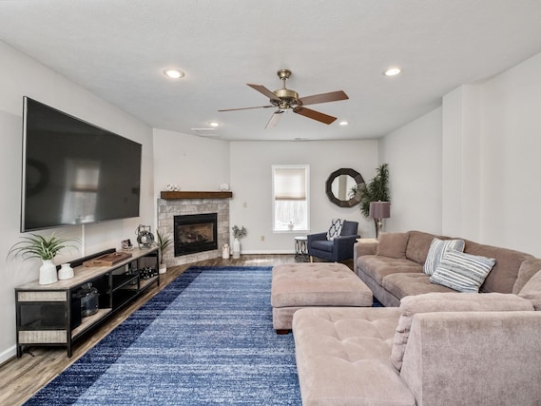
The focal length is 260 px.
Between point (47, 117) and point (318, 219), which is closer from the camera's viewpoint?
point (47, 117)

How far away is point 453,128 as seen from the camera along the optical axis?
3158 mm

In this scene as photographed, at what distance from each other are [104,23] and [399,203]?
195 inches

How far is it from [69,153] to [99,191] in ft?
1.87

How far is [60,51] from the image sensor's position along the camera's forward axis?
2.28 meters

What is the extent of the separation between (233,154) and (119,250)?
313 cm

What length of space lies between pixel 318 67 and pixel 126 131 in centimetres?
299

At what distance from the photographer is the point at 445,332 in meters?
1.05

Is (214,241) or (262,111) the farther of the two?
(214,241)

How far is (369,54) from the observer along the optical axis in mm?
2295

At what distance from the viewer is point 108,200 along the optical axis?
3105 millimetres

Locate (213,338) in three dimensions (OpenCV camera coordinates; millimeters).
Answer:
(-521, 1231, 2391)

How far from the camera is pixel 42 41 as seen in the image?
2128mm

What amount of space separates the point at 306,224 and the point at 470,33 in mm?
4417

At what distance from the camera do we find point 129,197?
3.55 meters

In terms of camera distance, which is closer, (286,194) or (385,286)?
(385,286)

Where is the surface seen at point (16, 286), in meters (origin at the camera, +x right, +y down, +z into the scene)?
(-2.13, 0.70, 2.22)

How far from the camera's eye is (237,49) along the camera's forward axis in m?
2.22

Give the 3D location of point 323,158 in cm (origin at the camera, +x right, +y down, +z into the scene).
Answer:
(121, -102, 595)

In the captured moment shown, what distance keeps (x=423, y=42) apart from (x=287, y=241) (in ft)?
14.7

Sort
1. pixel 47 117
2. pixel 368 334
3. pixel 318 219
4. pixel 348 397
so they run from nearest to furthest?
pixel 348 397
pixel 368 334
pixel 47 117
pixel 318 219

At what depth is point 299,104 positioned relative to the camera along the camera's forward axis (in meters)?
2.52

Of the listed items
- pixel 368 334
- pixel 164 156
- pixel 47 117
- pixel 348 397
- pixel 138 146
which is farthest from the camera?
pixel 164 156
